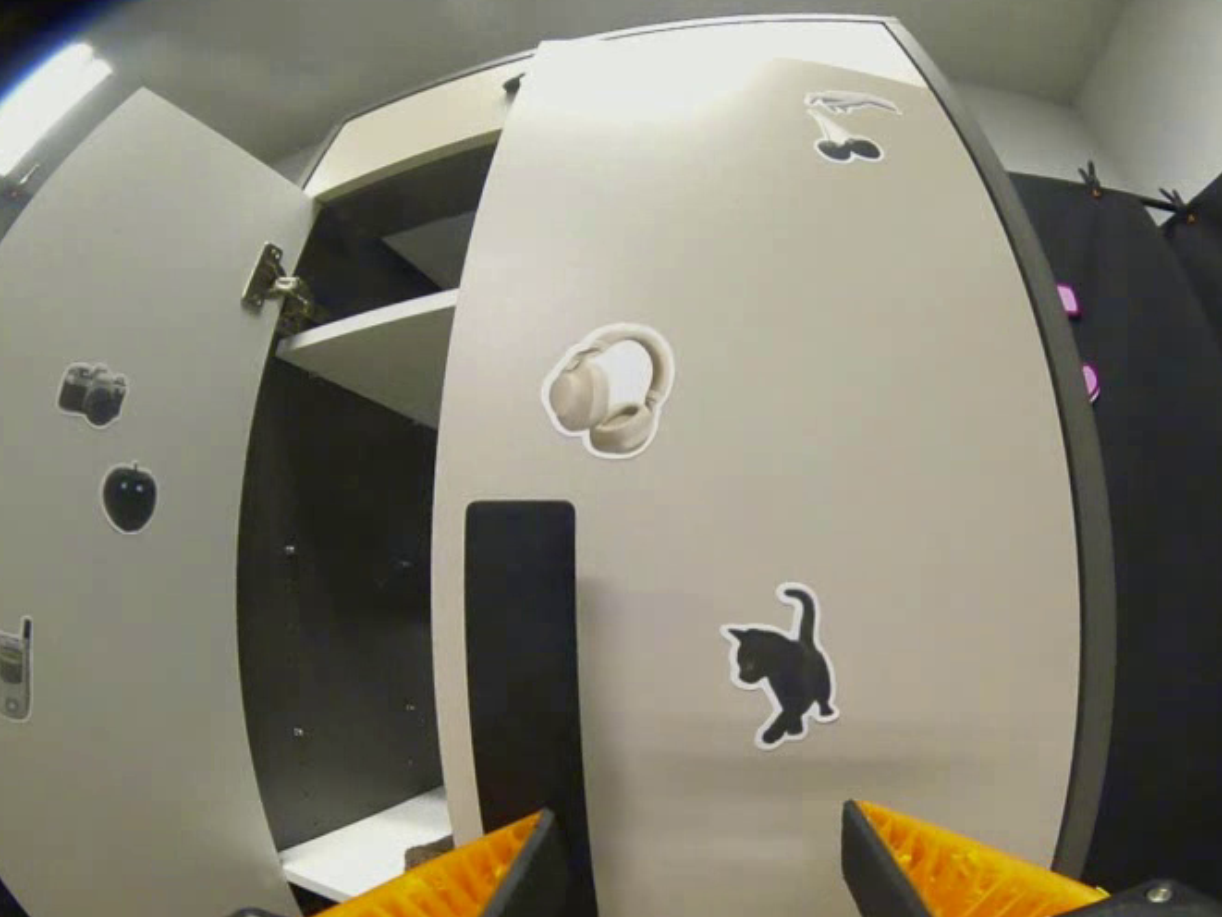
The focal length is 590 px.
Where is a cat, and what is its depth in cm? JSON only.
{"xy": [779, 660], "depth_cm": 21.1}
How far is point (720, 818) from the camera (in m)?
0.20
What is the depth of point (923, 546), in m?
0.21
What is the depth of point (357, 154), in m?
0.33
